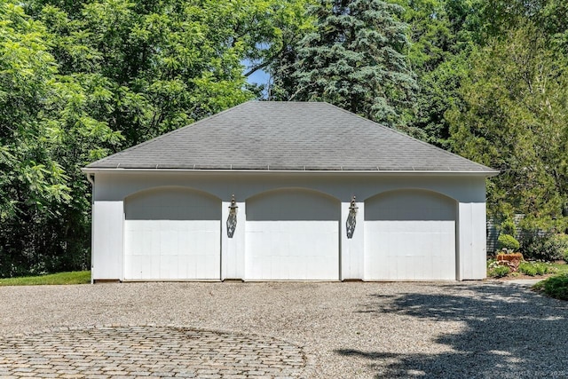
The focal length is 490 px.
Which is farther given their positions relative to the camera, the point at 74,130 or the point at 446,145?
the point at 446,145

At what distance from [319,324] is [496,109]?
13.7 meters

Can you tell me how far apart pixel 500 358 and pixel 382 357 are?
123 cm

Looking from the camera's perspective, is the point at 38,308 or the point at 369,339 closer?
the point at 369,339

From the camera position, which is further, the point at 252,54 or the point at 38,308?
the point at 252,54

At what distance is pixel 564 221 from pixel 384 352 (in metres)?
13.5

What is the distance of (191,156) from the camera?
38.6ft

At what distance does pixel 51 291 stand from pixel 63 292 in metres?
0.38

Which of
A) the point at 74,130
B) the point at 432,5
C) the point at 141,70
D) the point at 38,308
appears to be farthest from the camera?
the point at 432,5

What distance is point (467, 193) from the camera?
11.8m

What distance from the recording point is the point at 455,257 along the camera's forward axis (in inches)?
469

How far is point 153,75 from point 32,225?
7.43m

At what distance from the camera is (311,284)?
37.1 feet

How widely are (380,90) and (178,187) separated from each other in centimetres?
1287

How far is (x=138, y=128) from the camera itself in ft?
65.2

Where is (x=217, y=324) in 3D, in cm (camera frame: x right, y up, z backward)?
(-95, -194, -713)

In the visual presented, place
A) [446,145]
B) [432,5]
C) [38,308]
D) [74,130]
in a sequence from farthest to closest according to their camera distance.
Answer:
[432,5] > [446,145] > [74,130] > [38,308]

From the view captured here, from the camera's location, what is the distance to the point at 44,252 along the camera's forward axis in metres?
17.9

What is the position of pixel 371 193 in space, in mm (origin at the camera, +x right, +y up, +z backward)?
(2080, -106, -11773)

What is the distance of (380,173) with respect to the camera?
11.6 meters

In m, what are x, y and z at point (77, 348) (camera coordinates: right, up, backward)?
(-2.38, -1.83, -5.71)

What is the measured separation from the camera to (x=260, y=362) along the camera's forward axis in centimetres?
518

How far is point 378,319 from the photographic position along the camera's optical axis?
736 centimetres
